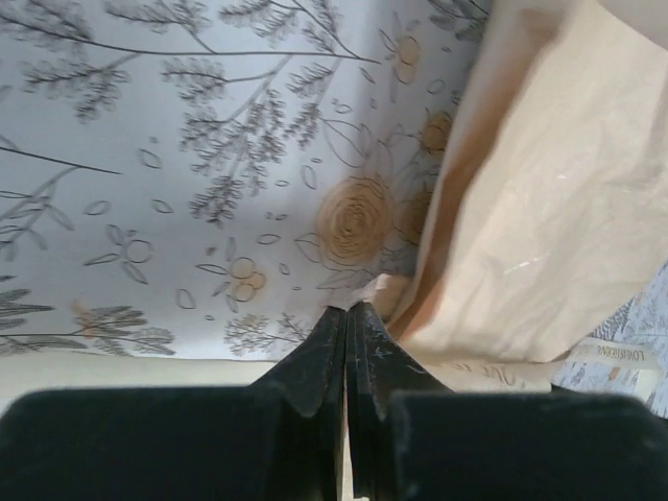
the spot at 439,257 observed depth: 17.7 cm
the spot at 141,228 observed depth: 14.4 cm
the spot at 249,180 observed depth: 15.8 cm
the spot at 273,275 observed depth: 17.6 cm
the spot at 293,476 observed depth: 4.5 cm
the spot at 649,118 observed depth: 15.9 cm
